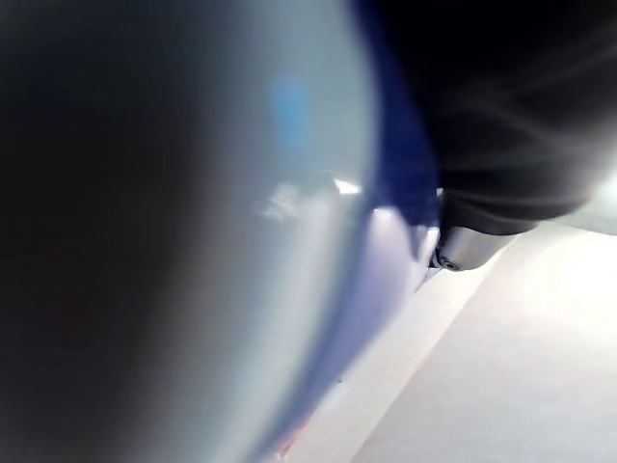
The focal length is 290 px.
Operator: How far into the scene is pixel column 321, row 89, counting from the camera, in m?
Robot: 0.073
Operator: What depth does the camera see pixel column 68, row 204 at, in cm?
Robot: 4.5
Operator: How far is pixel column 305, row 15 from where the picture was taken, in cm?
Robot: 6.7
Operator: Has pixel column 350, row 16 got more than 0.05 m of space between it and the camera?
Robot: yes
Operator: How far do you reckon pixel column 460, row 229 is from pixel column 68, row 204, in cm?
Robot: 12.7
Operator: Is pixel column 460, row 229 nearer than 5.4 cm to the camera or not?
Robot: no
